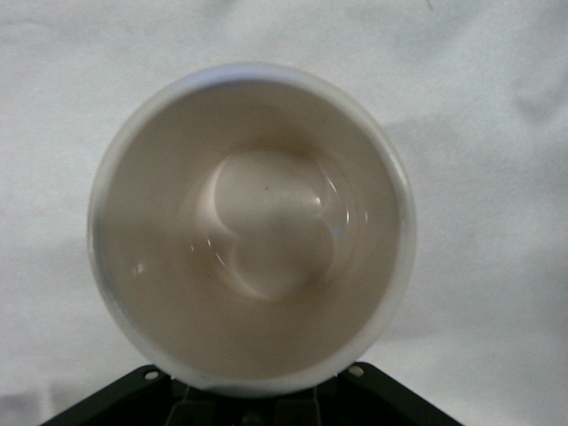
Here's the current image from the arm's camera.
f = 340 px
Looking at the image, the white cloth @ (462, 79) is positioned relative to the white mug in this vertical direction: up.
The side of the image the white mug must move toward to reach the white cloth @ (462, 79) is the right.
